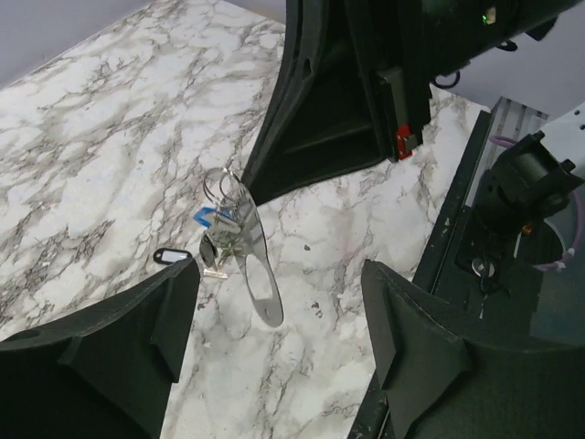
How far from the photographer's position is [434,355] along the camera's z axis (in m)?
0.08

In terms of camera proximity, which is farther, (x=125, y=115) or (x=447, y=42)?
(x=125, y=115)

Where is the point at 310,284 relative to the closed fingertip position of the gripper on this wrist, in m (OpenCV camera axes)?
(0.025, 0.057, 0.300)

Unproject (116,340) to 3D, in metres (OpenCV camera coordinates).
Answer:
(-0.042, 0.027, 0.084)

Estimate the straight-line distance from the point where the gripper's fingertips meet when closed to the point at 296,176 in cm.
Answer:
7.2

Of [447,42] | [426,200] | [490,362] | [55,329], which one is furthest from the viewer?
[426,200]

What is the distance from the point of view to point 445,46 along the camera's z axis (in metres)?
0.17

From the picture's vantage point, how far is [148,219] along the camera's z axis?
0.47 meters

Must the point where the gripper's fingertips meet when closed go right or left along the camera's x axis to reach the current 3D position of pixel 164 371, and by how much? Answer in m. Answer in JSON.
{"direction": "left", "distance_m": 0.035}

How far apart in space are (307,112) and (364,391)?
324 mm

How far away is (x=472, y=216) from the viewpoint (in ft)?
1.73

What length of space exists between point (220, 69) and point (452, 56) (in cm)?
56.9

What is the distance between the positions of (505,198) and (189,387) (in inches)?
17.64

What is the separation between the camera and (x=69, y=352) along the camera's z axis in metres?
0.07

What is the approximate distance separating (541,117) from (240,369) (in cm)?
69.9

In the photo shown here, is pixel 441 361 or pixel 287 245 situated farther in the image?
pixel 287 245

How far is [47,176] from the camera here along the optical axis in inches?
19.52

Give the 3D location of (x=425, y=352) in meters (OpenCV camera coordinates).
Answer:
(0.030, 0.030, 0.082)

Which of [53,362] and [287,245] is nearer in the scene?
[53,362]

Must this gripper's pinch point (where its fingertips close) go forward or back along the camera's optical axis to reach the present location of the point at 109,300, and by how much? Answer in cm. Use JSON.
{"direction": "back", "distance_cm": 4.9}

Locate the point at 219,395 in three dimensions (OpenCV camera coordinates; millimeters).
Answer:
(-79, 179, 372)

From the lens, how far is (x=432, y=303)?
9.7 cm

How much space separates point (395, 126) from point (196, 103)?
503mm

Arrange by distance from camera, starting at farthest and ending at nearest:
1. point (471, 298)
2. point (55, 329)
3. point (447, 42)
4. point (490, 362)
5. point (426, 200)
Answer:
point (426, 200) > point (471, 298) > point (447, 42) > point (55, 329) > point (490, 362)

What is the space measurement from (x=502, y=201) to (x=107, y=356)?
50.3 centimetres

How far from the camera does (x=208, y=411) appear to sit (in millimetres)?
363

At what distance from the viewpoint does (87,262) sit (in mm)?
435
